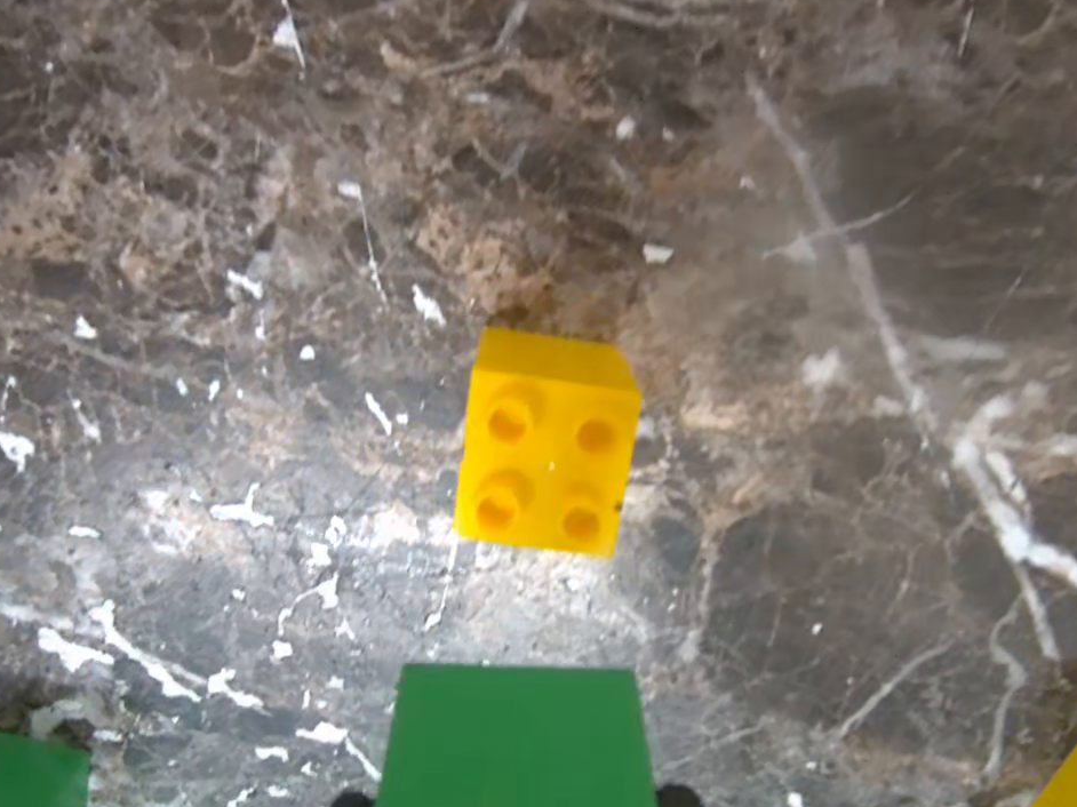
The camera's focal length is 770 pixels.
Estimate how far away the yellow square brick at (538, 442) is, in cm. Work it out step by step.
Physical span ~ 3.2 cm
Edge pixels: (464, 431), (633, 457)
Apparent span = sqrt((633 - 464)**2 + (457 - 431)**2) = 171 px
Distance from the camera = focal length * physical span / apparent span = 770 * 3.2 / 171 = 14.4 cm
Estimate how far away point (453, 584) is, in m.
0.194
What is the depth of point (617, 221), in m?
0.170
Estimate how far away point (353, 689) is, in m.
0.202
